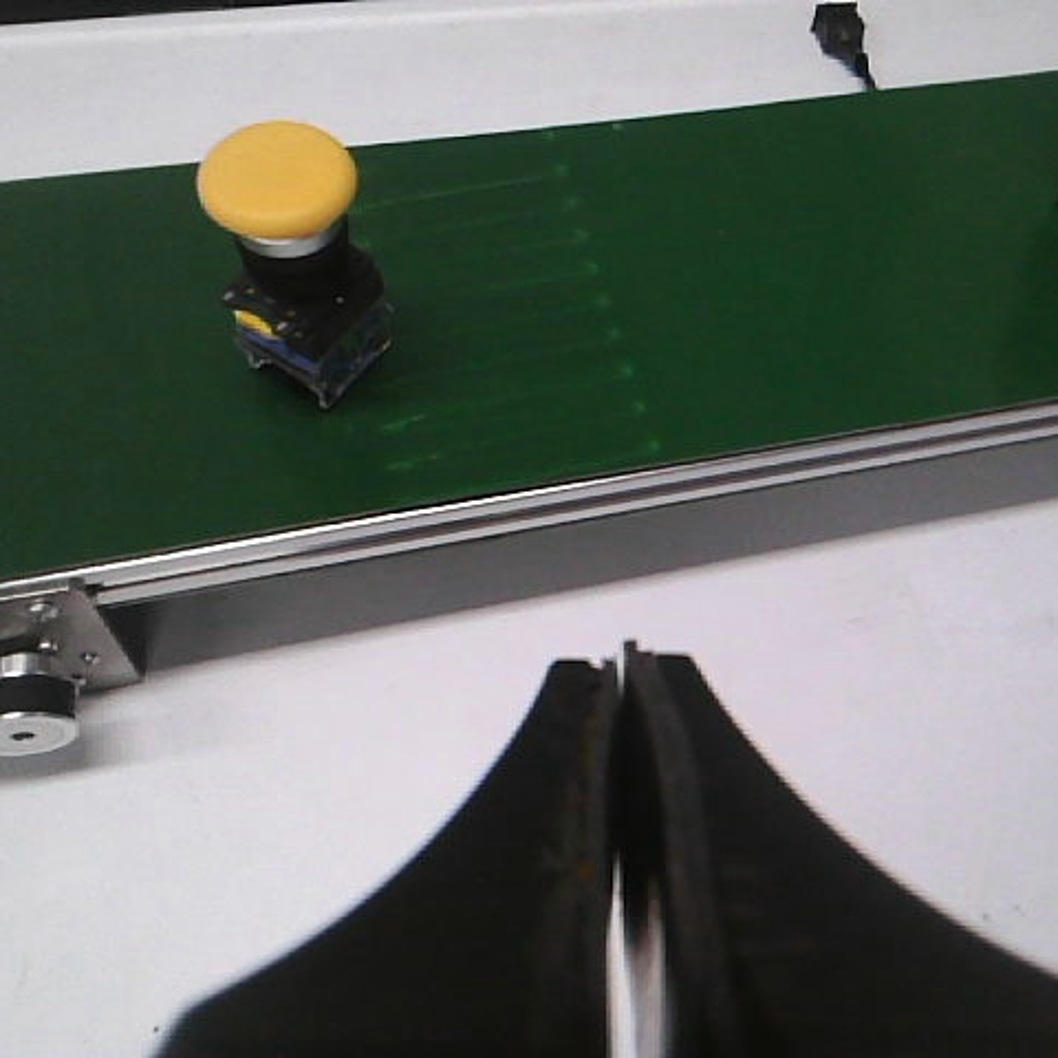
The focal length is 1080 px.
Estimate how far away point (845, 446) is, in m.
0.34
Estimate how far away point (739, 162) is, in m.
0.39
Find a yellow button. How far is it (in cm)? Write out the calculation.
Pixel: (276, 181)
Edge pixels: (197, 179), (355, 179)
Apparent span = 355 − 197 = 158 px
Actual span ≈ 3.7 cm
Depth = focal length × actual span / apparent span = 1080 × 3.7 / 158 = 25.3 cm
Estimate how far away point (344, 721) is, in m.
0.34
